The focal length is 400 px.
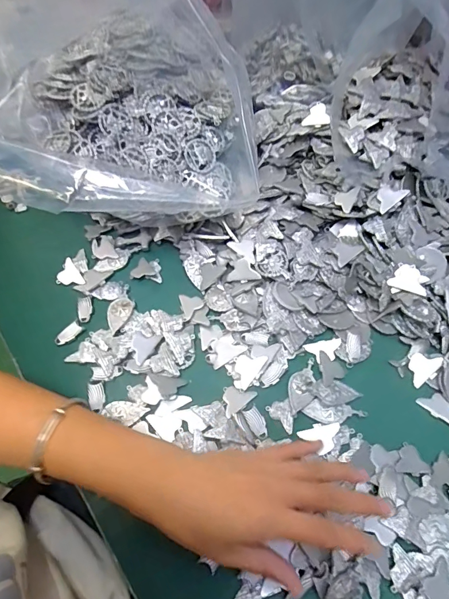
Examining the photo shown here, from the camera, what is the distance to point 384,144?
0.42 metres

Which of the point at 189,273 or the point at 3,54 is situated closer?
the point at 189,273

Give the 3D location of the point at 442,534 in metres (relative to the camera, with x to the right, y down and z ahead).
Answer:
(0.170, 0.182, 0.310)

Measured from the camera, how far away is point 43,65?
0.42 m

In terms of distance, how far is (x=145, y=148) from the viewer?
0.41 m

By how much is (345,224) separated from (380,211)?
0.123ft

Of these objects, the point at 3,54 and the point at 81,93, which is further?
the point at 3,54

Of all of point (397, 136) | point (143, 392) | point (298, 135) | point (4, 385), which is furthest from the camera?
point (298, 135)

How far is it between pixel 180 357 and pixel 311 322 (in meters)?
0.14

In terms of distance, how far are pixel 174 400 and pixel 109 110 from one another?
29.2 centimetres

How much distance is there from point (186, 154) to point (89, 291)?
0.18 metres

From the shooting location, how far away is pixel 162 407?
365 millimetres

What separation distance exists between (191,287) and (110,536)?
0.24 metres

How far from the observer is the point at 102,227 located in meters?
0.47

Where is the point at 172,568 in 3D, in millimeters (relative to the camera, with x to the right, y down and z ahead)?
(-40, 204, 304)

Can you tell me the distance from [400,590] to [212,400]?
0.20 metres

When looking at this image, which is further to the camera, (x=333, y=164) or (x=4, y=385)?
(x=333, y=164)

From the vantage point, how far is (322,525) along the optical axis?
0.25 m

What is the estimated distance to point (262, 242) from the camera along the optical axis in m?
0.42

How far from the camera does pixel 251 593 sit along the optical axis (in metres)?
0.29

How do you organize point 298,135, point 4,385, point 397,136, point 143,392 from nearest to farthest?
point 4,385
point 143,392
point 397,136
point 298,135

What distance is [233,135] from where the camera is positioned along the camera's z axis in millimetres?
445

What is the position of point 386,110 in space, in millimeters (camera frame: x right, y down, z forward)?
(174, -203, 428)
